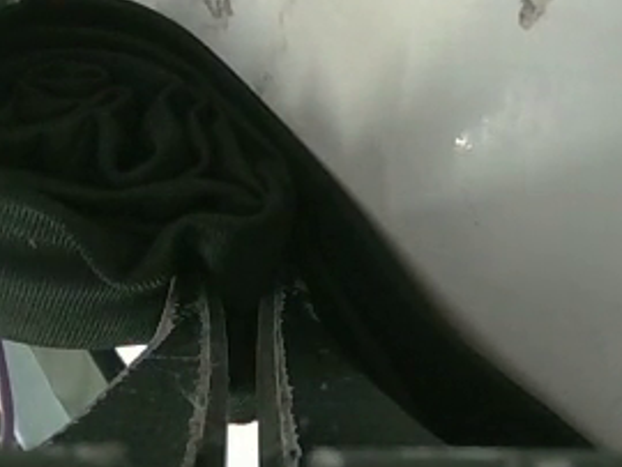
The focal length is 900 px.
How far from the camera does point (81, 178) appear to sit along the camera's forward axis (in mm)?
137

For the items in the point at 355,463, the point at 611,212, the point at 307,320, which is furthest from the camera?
the point at 307,320

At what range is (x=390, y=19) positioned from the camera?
4.09 inches

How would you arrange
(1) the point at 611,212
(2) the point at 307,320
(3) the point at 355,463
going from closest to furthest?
(3) the point at 355,463 < (1) the point at 611,212 < (2) the point at 307,320

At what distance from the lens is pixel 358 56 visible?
0.113 m

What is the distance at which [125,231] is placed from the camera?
13.2 cm

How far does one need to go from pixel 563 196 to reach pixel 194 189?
5.9 centimetres

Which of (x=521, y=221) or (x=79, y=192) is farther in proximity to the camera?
(x=79, y=192)

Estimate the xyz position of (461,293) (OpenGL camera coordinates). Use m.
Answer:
(0.019, -0.007, -0.117)

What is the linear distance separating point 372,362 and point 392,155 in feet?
0.103

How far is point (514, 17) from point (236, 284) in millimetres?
61

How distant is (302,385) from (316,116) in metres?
0.046

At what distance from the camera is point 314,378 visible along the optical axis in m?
0.097

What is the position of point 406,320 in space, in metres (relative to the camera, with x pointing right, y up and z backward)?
(0.013, -0.012, -0.126)

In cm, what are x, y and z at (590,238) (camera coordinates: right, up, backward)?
(2.8, 0.0, -9.2)

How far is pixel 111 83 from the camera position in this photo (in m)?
0.147

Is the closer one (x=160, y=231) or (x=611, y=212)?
(x=611, y=212)

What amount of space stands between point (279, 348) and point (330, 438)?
0.025 m

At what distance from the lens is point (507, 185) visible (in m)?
0.099

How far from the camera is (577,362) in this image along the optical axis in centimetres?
10.3

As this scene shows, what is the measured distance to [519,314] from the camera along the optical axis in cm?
10.8

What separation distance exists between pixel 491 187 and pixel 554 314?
0.051 feet
